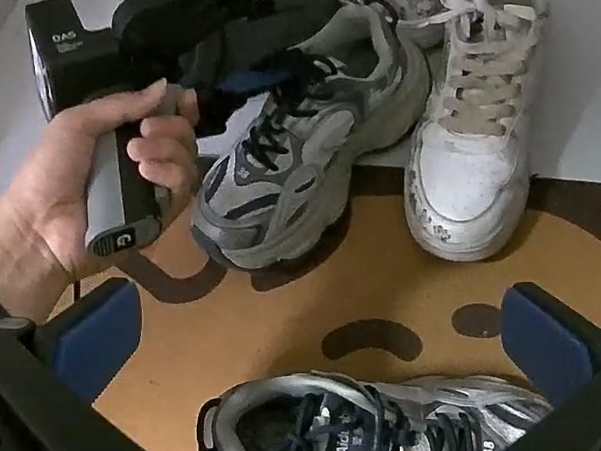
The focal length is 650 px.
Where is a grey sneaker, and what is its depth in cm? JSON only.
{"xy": [355, 94], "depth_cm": 50.7}
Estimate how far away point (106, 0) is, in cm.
79.6
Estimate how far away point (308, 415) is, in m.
0.374
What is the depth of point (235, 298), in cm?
54.2
